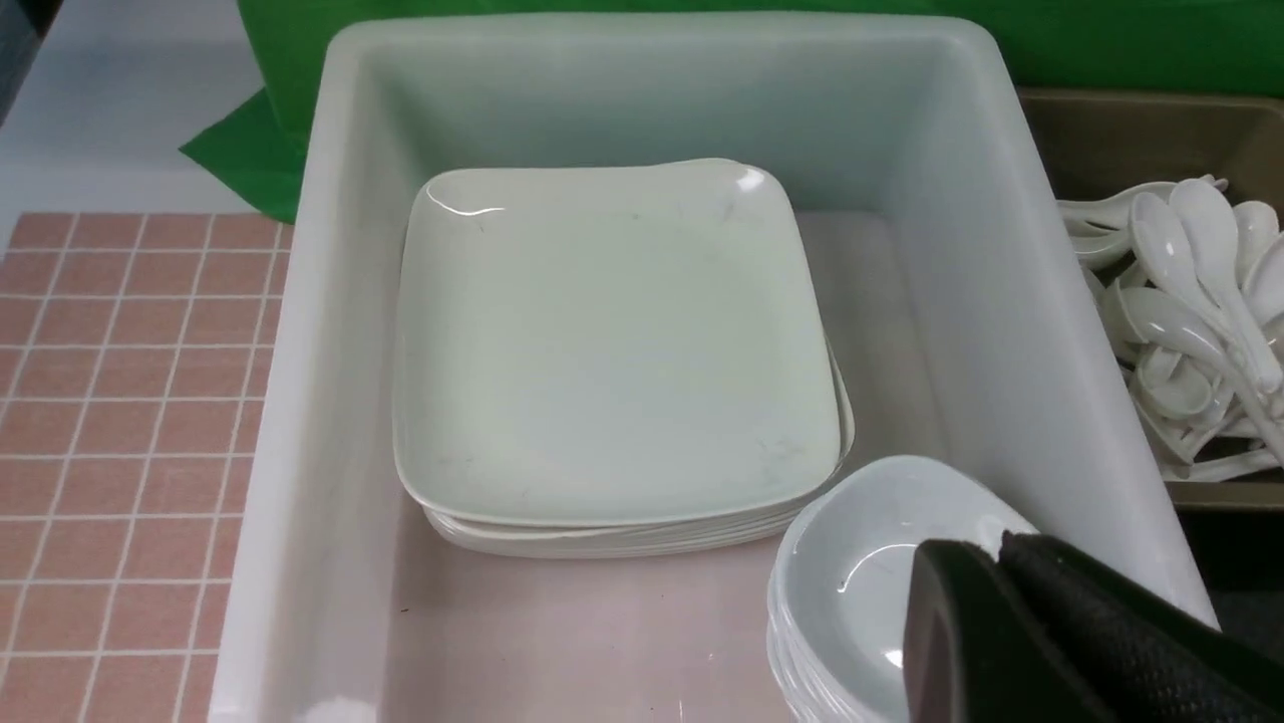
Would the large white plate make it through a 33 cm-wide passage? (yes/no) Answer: Yes
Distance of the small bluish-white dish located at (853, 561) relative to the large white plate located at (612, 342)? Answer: About 18.8 cm
